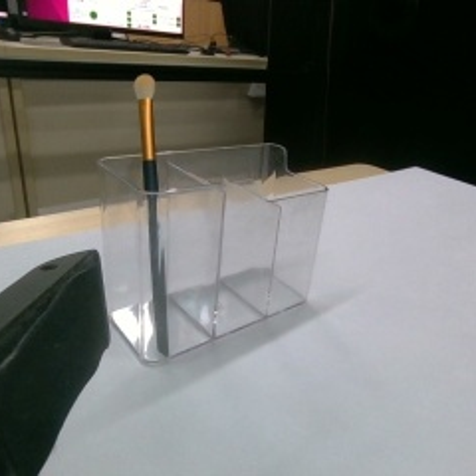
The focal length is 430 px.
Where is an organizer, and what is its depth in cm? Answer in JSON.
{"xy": [211, 240], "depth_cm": 22.4}
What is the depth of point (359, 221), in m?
0.465
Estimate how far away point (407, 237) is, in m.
0.438
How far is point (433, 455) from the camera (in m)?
0.203
